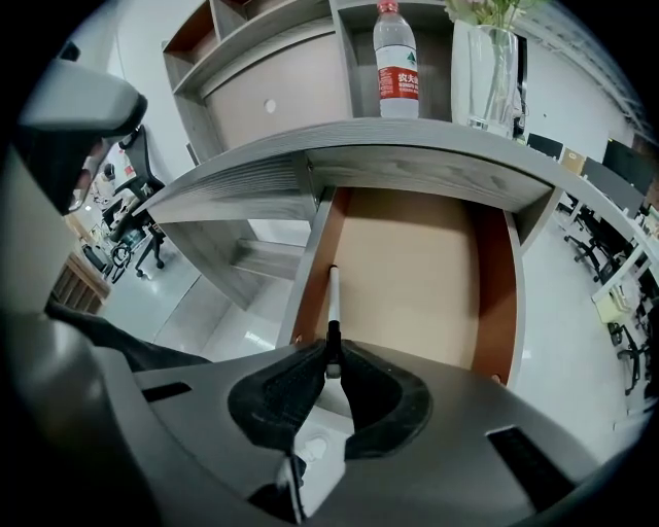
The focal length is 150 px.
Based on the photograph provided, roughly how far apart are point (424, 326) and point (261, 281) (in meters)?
0.932

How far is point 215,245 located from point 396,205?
2.413 ft

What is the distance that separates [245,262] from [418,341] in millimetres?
764

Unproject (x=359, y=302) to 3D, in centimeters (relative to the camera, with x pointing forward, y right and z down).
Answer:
(16.0, 3.0, 4.0)

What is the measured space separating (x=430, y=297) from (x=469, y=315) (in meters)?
0.046

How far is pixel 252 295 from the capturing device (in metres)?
0.868

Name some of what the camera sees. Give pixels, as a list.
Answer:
- pen (333, 308)
- open drawer (496, 279)

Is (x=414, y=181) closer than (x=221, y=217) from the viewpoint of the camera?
Yes

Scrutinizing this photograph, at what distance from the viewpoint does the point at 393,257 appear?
0.167m

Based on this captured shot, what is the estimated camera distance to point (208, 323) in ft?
2.387

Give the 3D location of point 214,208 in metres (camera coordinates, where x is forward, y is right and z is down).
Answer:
(0.185, -0.167, -0.079)

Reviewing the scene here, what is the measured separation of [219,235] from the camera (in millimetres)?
610

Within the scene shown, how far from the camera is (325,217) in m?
0.140

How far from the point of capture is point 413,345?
133mm

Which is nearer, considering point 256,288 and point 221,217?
point 221,217

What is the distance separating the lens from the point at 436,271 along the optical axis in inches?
5.90

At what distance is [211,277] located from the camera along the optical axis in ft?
2.005

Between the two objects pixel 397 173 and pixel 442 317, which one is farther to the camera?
pixel 442 317
